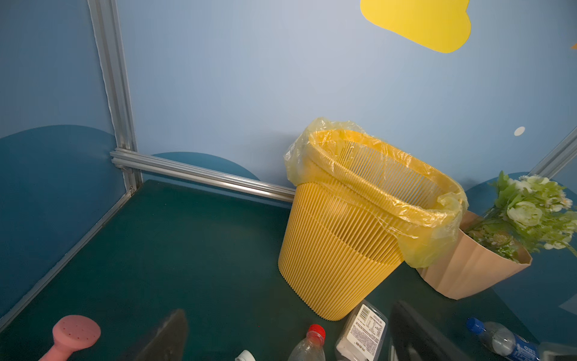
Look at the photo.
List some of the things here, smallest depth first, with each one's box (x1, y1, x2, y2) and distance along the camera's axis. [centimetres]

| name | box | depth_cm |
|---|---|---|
| pink watering can | [39, 315, 101, 361] | 20.9 |
| yellow trash can | [278, 118, 468, 320] | 27.6 |
| yellow plastic bag | [285, 118, 468, 268] | 29.5 |
| clear package with label | [335, 300, 388, 361] | 37.1 |
| plastic bottle | [466, 318, 539, 361] | 44.6 |
| white artificial flower | [514, 180, 534, 193] | 46.9 |
| pink flower pot | [418, 211, 532, 300] | 47.9 |

